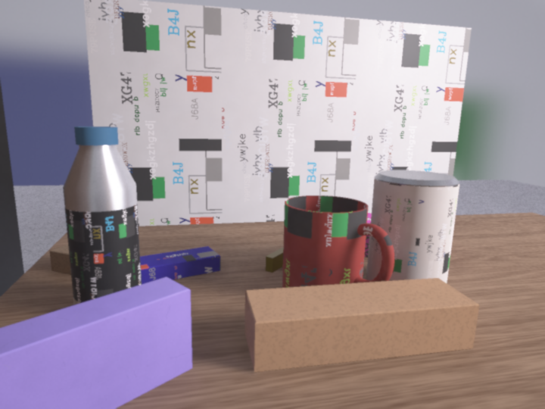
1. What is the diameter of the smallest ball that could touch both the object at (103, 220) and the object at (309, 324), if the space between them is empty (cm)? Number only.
9.6
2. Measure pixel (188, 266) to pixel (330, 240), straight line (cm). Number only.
15.2
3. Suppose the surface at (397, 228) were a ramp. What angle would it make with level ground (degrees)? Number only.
90
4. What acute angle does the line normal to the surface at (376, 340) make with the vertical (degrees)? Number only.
90
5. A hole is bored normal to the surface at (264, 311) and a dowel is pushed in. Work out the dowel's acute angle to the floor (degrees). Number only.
90
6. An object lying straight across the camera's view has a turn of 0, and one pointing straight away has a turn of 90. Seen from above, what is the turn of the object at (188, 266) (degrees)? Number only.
30
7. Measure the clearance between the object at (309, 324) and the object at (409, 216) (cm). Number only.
2.5
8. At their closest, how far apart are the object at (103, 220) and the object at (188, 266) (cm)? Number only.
0.8
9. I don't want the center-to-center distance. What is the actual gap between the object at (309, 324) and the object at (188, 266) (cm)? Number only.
12.0
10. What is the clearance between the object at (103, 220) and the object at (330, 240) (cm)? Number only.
12.4
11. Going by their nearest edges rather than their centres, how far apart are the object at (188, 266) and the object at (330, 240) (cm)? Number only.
7.2
